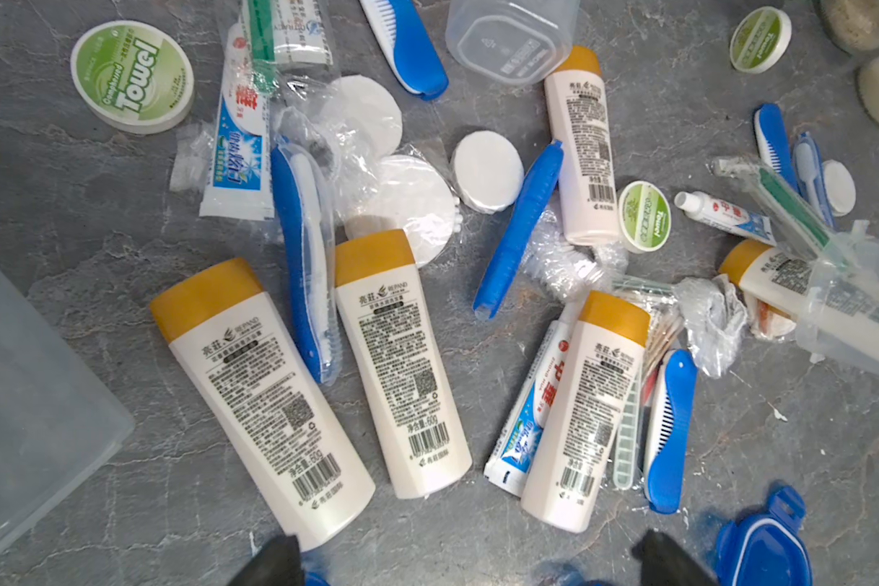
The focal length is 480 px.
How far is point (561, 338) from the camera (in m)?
0.280
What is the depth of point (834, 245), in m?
0.307
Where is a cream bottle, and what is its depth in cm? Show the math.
Location: (382, 307)
Edges: (361, 375), (439, 353)
Size in pixels = sqrt((439 - 361)^2 + (375 - 353)^2) = 81 px
Physical size ≈ 3.8 cm
Depth = focal length * physical size / size in pixels = 480 * 3.8 / 81 = 22.5 cm
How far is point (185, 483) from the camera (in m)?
0.207
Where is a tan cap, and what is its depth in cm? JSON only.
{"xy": [209, 292], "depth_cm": 20.1}
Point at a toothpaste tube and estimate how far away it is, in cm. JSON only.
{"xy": [705, 208], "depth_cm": 34.6}
